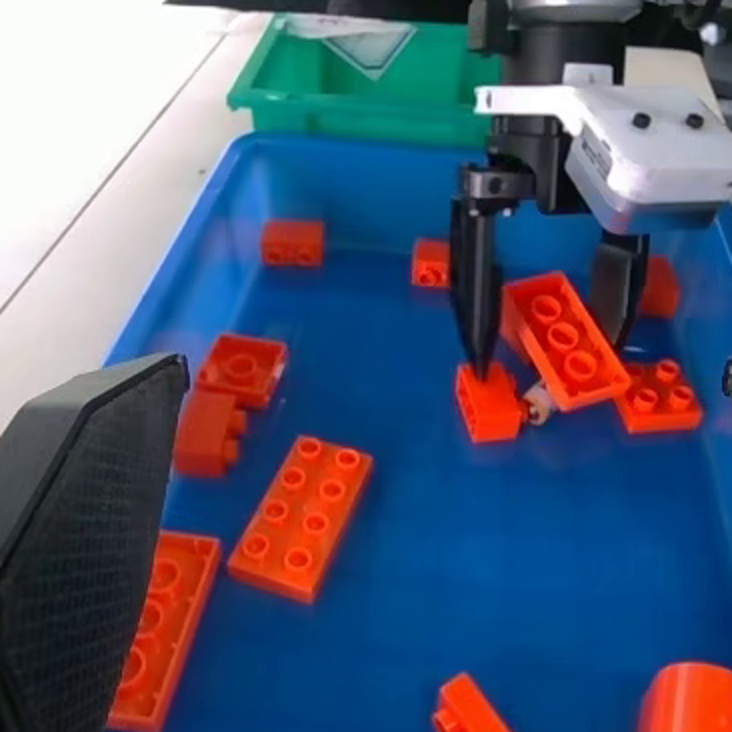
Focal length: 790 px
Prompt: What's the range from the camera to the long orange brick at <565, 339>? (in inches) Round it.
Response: approximately 12 in

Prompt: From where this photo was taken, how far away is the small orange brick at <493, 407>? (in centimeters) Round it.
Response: approximately 30 cm

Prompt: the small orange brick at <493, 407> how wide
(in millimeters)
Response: approximately 25 mm

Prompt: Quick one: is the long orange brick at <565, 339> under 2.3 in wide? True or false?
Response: true

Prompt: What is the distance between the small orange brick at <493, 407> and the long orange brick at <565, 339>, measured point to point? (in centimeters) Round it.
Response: approximately 4 cm

